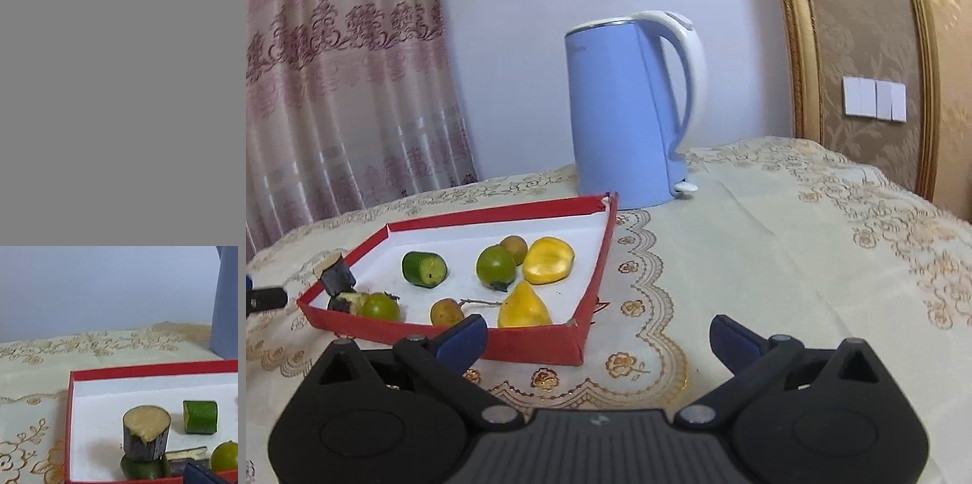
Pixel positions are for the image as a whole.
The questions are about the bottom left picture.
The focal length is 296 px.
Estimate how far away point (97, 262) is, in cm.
104.4
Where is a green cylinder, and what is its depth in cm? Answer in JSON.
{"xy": [200, 416], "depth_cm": 27.2}
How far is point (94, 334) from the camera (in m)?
0.606
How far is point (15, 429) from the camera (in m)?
0.318
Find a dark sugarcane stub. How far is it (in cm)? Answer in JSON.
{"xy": [146, 433], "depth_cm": 20.0}
